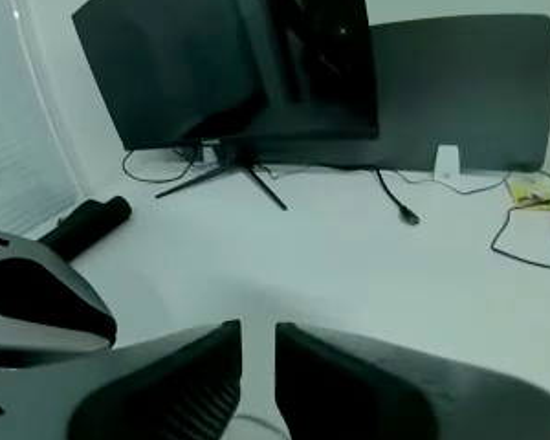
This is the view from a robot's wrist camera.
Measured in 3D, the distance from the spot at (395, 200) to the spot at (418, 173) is 10 cm.
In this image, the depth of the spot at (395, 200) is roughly 42 cm.
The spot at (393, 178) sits 47 cm from the camera.
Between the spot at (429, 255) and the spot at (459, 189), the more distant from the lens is the spot at (459, 189).
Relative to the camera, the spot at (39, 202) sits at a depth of 70 cm.
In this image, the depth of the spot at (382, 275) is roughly 31 cm.
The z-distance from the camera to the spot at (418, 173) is 47 cm.
